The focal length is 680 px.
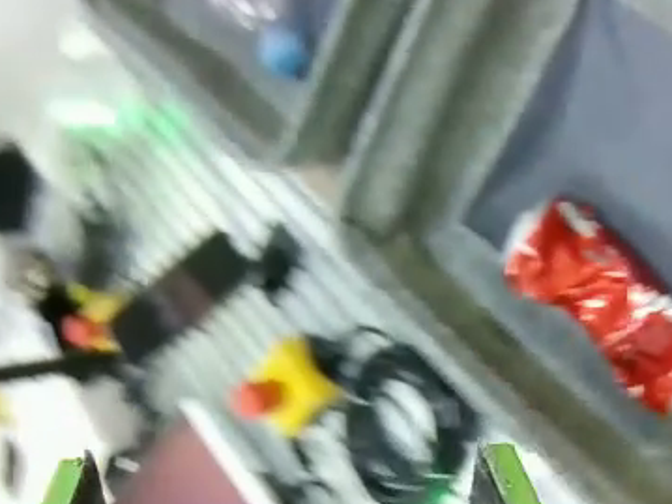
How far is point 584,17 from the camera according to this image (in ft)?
1.089

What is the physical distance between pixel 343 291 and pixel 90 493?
0.546m

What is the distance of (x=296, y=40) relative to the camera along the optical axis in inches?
18.01

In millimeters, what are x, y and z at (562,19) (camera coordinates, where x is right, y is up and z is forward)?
(123, 124, 340)

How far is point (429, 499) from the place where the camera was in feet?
1.896

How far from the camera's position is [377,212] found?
0.381 m

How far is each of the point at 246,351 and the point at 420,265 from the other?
1.359 feet

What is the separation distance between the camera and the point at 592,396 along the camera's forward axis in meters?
0.353

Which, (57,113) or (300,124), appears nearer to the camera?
(300,124)

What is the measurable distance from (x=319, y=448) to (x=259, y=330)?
6.04 inches

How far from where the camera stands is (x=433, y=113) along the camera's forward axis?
35.6cm

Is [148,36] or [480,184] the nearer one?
[480,184]

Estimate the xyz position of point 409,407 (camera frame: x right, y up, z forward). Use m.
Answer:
(0.068, -0.140, 0.605)

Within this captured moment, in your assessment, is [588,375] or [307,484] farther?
[307,484]

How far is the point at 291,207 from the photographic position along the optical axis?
2.316 ft

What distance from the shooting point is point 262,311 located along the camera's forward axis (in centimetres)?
74.9

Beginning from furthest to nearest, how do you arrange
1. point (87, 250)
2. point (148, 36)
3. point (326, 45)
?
point (87, 250)
point (148, 36)
point (326, 45)

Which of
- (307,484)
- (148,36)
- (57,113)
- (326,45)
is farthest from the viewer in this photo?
(57,113)

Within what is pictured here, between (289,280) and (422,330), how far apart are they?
374 millimetres

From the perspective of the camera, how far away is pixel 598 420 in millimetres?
347

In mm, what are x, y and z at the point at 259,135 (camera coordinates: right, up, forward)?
(-49, 75, 433)

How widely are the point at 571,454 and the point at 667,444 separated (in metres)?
0.060

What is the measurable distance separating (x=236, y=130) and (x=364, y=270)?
136 millimetres
